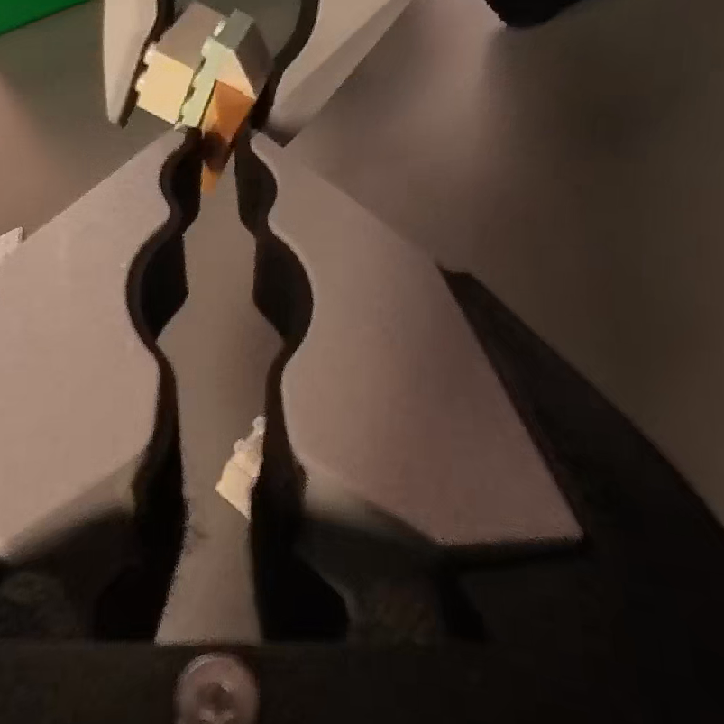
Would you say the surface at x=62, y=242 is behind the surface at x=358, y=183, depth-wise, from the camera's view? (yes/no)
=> no
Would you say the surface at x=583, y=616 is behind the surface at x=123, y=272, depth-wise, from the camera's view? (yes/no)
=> no
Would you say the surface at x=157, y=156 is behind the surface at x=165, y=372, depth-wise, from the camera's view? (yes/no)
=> yes
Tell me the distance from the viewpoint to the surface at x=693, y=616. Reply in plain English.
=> The camera depth at the surface at x=693, y=616 is 3 inches.
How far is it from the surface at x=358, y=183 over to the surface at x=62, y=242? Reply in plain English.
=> In the real scene, the surface at x=358, y=183 and the surface at x=62, y=242 are separated by 7 inches, point to point.
